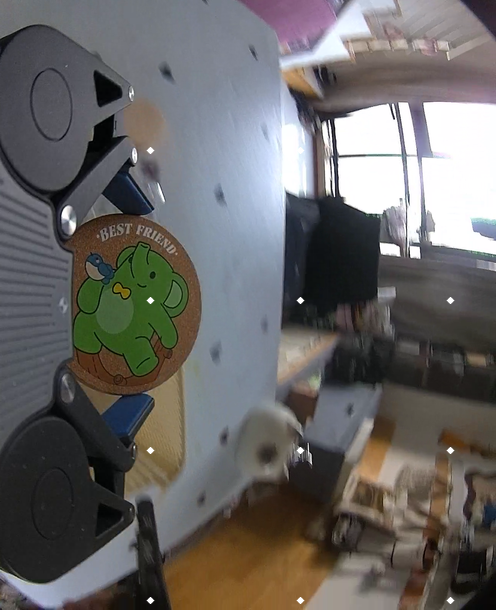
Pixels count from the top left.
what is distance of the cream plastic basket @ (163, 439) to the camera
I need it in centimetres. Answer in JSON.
{"estimate_cm": 30}
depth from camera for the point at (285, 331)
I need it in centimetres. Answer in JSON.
{"estimate_cm": 201}
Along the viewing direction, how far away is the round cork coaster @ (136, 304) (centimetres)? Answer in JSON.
{"estimate_cm": 12}
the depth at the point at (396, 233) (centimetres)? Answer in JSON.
{"estimate_cm": 160}
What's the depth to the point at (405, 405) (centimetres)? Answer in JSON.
{"estimate_cm": 163}
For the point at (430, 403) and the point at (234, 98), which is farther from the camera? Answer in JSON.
{"estimate": "point at (430, 403)"}
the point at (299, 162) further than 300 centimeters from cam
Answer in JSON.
{"estimate": false}
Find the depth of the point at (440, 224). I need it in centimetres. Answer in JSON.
{"estimate_cm": 184}
